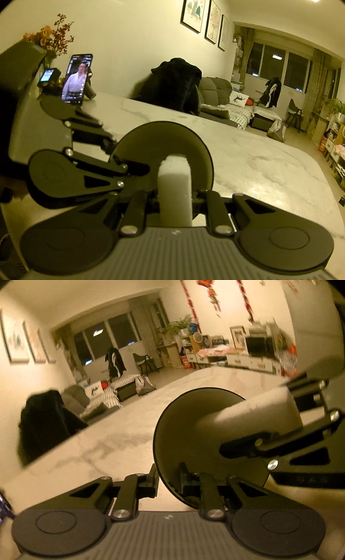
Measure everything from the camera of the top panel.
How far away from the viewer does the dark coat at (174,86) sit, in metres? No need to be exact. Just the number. 1.15
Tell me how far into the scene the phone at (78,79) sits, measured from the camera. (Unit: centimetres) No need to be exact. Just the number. 39
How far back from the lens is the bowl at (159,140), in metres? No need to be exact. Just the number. 0.15
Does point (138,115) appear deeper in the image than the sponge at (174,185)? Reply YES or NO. YES
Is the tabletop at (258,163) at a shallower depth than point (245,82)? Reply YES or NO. YES
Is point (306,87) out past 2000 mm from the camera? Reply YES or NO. YES
